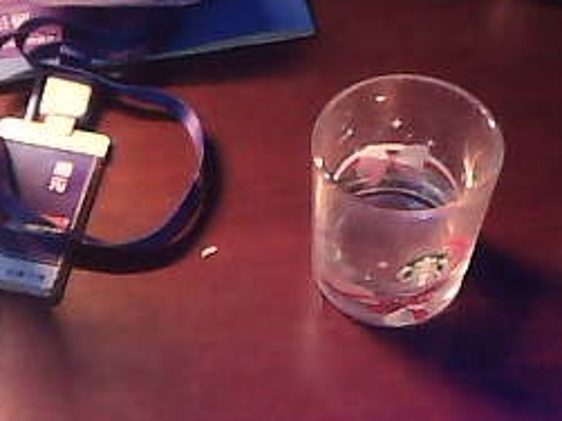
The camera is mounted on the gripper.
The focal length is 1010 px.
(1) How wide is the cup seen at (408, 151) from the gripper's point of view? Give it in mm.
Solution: About 71 mm
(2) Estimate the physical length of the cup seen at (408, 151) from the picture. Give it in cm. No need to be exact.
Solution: About 11 cm
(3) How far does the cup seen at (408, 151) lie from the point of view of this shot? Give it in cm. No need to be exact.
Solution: About 46 cm
